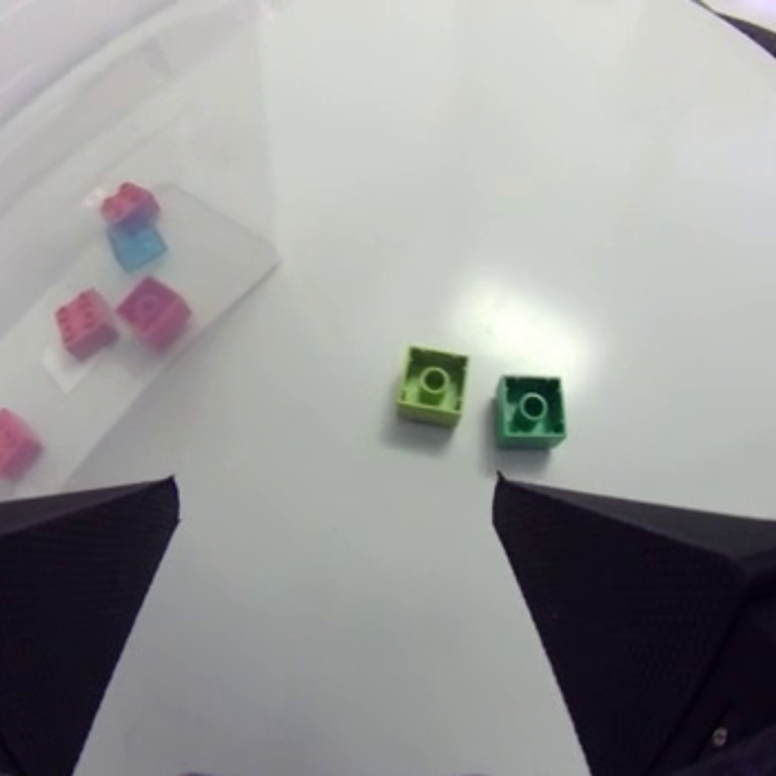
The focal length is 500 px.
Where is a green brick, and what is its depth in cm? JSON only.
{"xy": [435, 369], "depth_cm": 24.0}
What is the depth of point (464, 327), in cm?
27.3
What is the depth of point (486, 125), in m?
0.347
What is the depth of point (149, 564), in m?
0.090
